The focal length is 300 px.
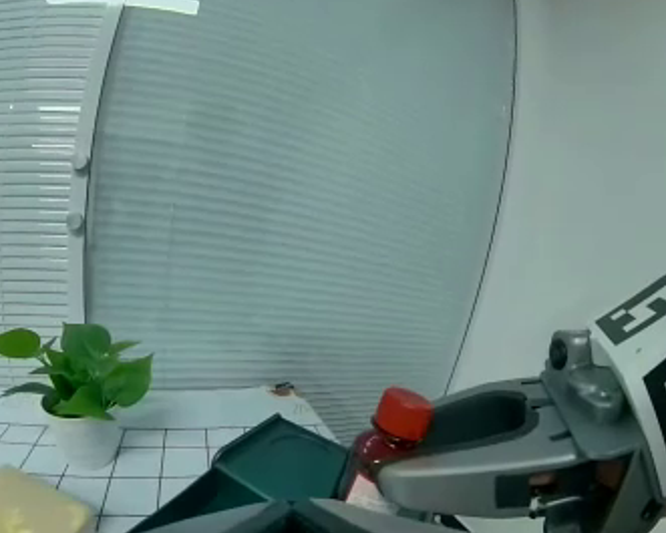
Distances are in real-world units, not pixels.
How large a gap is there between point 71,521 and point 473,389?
379mm

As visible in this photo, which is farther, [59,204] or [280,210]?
[280,210]

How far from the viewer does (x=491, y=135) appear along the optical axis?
948mm

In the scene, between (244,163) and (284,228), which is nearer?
(244,163)

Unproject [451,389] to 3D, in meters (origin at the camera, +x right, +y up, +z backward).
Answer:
(0.436, -0.415, -1.004)

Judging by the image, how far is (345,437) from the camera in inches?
32.37

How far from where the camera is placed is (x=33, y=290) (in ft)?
1.377

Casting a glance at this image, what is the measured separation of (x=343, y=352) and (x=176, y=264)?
1.525ft

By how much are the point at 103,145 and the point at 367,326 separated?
0.718m

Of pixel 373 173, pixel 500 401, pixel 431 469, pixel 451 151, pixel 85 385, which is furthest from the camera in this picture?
pixel 451 151

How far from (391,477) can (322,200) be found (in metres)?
0.624

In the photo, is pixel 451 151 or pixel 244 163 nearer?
pixel 244 163

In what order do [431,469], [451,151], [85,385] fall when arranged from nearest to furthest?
[431,469], [85,385], [451,151]

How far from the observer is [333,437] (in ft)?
1.639

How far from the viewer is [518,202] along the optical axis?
94.6 cm

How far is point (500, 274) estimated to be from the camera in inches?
37.57

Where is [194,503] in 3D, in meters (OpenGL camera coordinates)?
(-0.150, -0.256, -0.242)

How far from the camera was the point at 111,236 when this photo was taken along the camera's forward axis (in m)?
0.495

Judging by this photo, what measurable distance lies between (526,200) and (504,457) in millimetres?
1009

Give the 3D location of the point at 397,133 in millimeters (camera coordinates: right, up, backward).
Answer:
(161, 332, -774)

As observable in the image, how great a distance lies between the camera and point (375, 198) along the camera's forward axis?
0.763 meters

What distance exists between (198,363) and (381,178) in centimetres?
61.0

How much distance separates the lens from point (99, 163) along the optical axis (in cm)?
47.5
